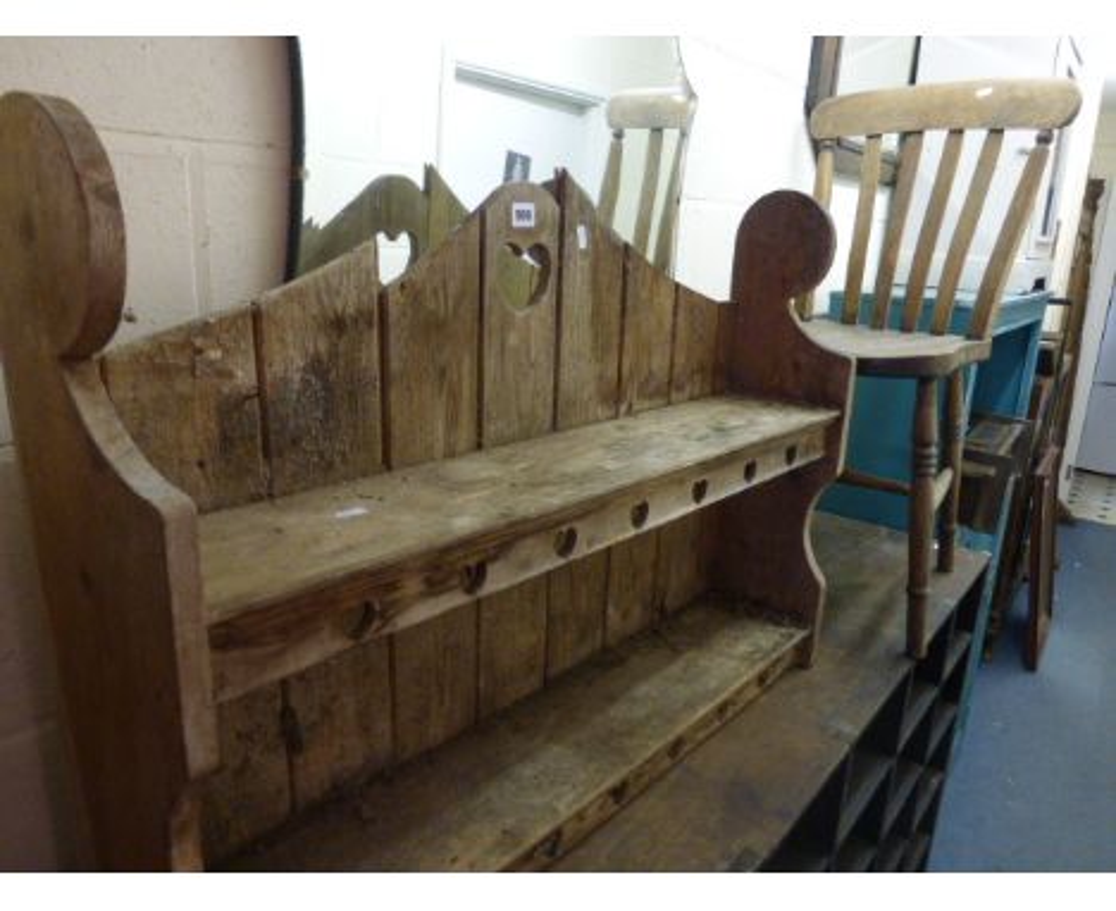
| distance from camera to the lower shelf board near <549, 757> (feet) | 4.2 |
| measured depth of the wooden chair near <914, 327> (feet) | 6.5 |
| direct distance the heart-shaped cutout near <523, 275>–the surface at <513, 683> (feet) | 1.6 |
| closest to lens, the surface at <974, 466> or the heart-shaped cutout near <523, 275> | heart-shaped cutout near <523, 275> |
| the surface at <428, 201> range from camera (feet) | 4.1 |
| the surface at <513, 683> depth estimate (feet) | 4.6 |
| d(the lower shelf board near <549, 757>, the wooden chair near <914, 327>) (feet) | 3.6 |
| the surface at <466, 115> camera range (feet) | 4.2 |
